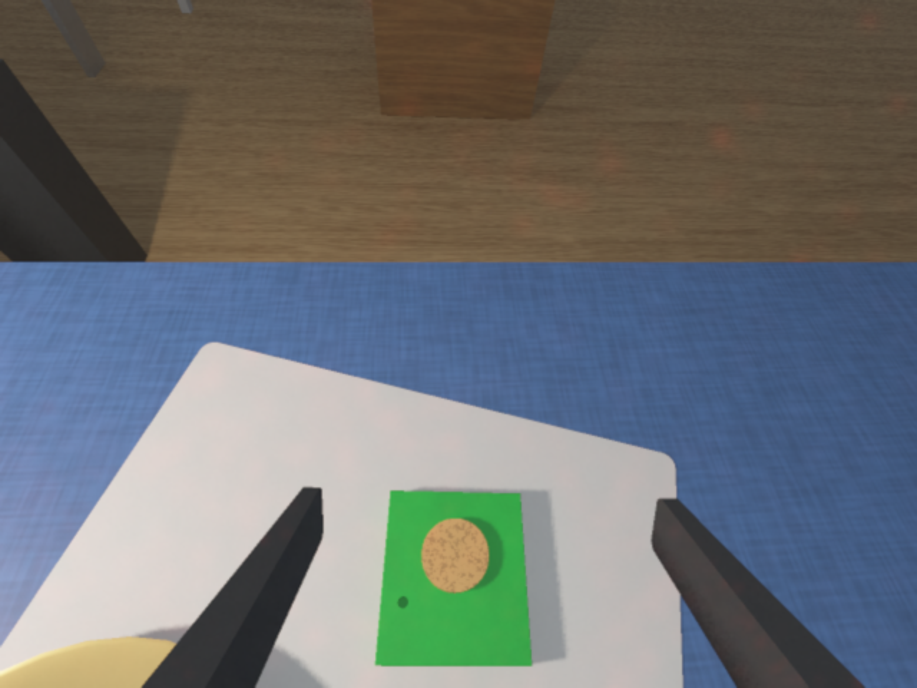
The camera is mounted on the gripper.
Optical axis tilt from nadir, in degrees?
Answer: 33
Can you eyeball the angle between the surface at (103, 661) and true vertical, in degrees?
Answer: 71
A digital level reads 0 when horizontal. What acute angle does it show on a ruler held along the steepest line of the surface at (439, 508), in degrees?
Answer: 0
